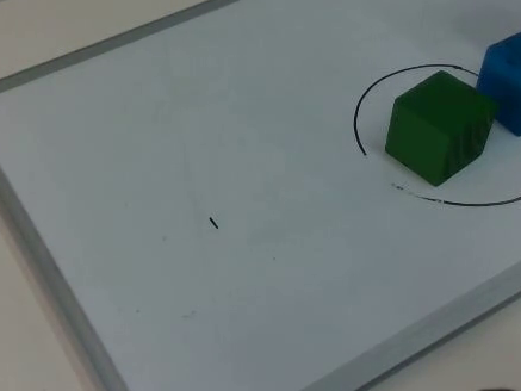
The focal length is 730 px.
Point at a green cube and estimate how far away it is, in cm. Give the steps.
Position in the image: (440, 124)
Endpoints: (411, 168), (466, 84)
Size in the image = sqrt((466 - 411)^2 + (168 - 84)^2) = 100 px
Actual size ≈ 6.6 cm
Distance = focal length * actual size / size in the image = 730 * 6.6 / 100 = 48.2 cm
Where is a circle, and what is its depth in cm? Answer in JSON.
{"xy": [515, 168], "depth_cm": 52.2}
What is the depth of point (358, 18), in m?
0.650
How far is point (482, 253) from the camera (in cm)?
47.6
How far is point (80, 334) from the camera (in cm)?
45.4
